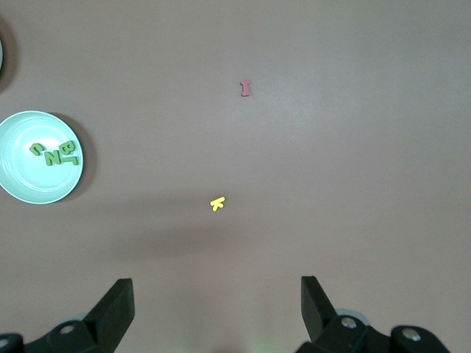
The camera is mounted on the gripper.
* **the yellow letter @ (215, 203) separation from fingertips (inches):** 16.5
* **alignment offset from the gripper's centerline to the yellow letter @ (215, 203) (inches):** 1.1 to the left, 1.6 down
